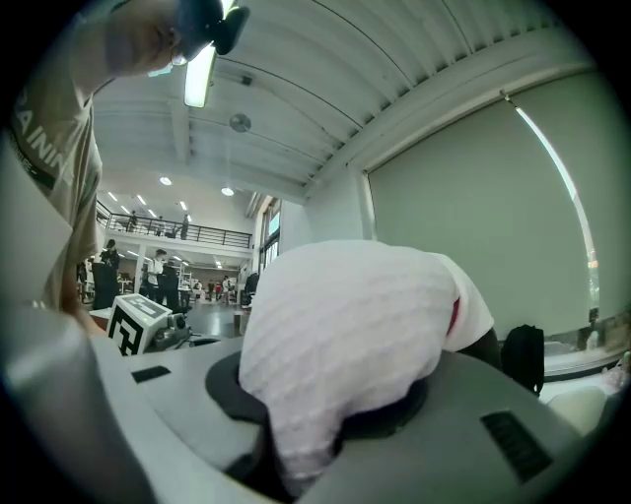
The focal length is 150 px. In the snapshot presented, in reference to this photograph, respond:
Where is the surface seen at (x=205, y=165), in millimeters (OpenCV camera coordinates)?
(-1594, -1248, 1661)

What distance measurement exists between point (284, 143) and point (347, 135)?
79.7 cm

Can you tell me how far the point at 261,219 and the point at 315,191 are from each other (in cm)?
437.8

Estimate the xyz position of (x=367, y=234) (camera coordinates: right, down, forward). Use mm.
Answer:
(511, -184, 1469)

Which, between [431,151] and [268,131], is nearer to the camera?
[431,151]

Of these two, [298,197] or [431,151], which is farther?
[298,197]

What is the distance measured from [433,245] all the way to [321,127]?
1698 millimetres

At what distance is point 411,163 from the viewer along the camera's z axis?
1225 millimetres

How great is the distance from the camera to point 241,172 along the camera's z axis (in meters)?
1.967

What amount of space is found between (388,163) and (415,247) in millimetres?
1007

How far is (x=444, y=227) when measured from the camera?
3.215ft

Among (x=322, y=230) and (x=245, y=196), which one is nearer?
(x=322, y=230)

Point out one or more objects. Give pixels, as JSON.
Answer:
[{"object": "cloth", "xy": [345, 326]}]

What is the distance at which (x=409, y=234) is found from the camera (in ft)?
4.045

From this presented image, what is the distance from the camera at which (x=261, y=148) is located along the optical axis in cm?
168.8

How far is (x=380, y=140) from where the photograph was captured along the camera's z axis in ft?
4.366

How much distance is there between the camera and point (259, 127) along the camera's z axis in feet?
4.496

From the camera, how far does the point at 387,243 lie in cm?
141.4
